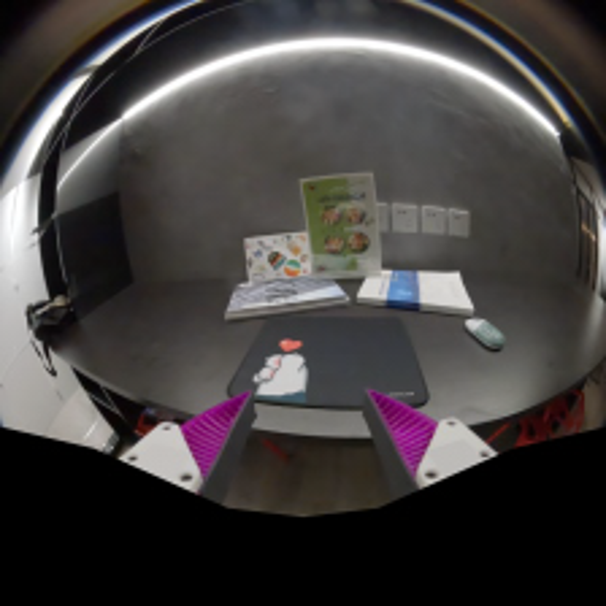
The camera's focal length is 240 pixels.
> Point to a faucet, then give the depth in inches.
can't see any faucet
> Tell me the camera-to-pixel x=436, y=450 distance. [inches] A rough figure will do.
3 inches
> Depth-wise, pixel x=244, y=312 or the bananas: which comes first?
not in view
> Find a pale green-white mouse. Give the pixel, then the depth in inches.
x=485, y=334, 14 inches
